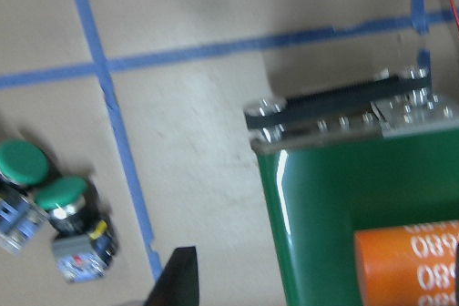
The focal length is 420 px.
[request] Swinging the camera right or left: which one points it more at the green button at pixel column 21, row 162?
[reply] Left
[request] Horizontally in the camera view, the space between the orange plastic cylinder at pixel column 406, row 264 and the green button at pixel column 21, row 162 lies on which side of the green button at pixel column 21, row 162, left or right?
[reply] Right
